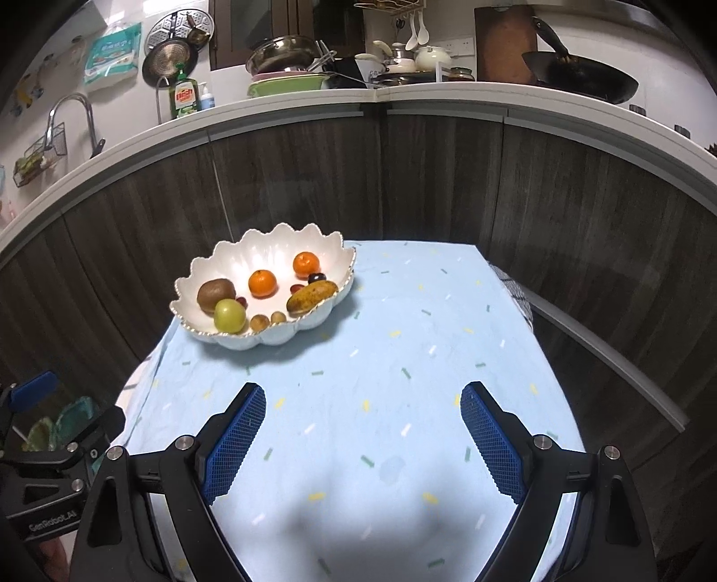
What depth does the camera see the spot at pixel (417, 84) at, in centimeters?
About 45.0 cm.
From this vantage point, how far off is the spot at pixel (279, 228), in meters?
About 0.488 m.
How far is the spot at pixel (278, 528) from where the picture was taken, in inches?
About 6.9 in.
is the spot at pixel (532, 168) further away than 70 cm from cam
No.
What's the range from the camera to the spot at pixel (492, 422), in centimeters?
About 8.0 cm.
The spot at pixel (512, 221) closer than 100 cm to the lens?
Yes.
